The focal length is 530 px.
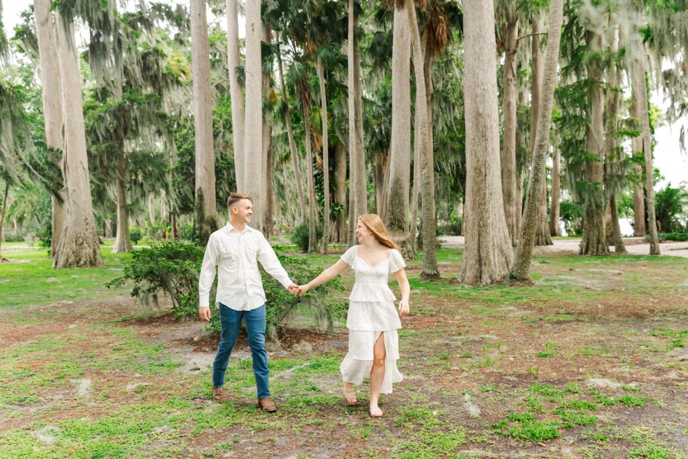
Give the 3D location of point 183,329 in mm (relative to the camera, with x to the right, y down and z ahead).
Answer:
(-2297, 1429, 7582)

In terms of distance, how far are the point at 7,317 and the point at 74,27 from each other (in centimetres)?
1261

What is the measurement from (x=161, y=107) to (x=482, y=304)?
18041 millimetres

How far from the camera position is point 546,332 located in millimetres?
6719

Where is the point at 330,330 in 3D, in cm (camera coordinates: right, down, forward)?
(-17, 131, 688)

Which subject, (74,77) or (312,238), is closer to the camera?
(74,77)

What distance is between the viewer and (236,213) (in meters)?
4.34

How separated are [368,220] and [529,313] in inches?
188

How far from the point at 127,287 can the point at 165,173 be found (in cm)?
1171

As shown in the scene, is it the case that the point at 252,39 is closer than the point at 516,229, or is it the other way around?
the point at 252,39

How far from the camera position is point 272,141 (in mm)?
29141

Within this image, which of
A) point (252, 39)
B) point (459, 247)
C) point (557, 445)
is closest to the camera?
point (557, 445)

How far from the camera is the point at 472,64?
35.6ft

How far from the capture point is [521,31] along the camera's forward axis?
23797 millimetres

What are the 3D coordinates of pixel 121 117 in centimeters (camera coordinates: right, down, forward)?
(-911, -459, 2173)

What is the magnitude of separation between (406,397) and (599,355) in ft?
7.94

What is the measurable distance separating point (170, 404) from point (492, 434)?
8.44ft

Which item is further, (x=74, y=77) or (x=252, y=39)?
(x=74, y=77)

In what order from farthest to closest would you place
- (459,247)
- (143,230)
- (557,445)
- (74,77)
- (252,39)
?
(143,230) → (459,247) → (74,77) → (252,39) → (557,445)

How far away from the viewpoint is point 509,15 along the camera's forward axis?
59.9 feet

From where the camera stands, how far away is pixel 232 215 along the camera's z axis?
4379mm

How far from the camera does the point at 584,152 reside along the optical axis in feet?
54.5

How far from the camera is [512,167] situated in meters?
19.8
